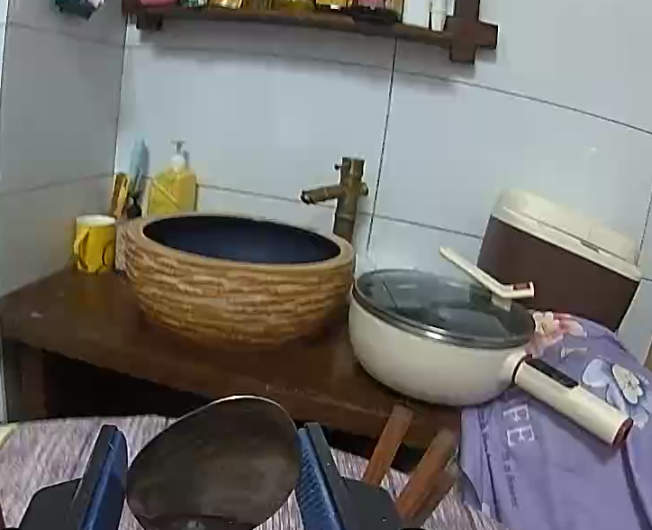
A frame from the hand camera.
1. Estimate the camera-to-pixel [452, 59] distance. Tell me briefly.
About 103.1 cm.
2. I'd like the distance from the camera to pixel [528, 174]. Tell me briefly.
Estimated at 107.4 cm.
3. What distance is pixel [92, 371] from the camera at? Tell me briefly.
Maybe 96.0 cm.
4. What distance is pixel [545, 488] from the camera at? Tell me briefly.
It's 64.5 cm away.
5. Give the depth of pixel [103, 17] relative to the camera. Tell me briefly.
I'd estimate 102.0 cm.
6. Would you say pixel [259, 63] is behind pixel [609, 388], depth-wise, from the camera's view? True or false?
True
